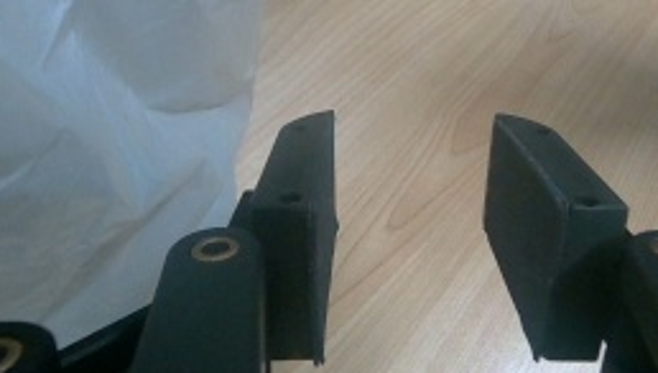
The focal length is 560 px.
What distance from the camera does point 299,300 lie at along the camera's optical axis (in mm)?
81

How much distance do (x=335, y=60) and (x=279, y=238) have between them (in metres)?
0.241

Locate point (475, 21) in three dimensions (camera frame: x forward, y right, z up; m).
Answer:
(0.343, 0.094, 0.105)

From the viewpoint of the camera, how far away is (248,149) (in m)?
0.264

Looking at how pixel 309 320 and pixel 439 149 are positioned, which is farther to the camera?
pixel 439 149

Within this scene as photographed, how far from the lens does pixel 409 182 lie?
26.7 cm

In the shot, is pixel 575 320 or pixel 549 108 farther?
pixel 549 108

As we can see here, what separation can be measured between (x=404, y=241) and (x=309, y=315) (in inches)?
6.73

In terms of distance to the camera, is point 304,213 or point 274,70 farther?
point 274,70

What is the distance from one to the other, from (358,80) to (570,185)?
0.752 feet

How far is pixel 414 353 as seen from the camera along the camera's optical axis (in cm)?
22.2

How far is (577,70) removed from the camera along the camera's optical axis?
331mm

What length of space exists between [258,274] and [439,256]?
0.188 metres

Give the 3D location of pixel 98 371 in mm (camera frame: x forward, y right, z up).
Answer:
(68, -27, -21)

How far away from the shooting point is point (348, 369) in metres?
0.215

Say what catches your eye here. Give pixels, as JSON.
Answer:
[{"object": "white plastic bag", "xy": [14, 67]}]

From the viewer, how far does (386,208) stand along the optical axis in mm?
257

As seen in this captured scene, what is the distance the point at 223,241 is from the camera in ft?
0.245
